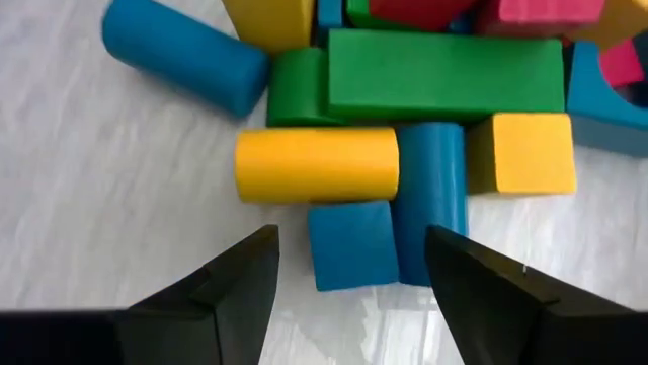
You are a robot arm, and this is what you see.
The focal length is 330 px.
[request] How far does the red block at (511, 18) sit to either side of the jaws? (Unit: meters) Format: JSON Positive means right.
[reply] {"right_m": 0.048}
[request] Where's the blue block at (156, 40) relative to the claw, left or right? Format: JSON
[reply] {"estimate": "left"}
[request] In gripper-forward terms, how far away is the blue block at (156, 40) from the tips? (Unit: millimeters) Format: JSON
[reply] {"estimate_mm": 41}
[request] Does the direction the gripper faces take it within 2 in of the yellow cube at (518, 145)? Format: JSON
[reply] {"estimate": false}
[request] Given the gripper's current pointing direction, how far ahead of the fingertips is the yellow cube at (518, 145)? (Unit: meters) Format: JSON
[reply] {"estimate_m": 0.023}
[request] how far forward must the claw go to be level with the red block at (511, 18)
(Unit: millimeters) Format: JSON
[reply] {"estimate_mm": 18}
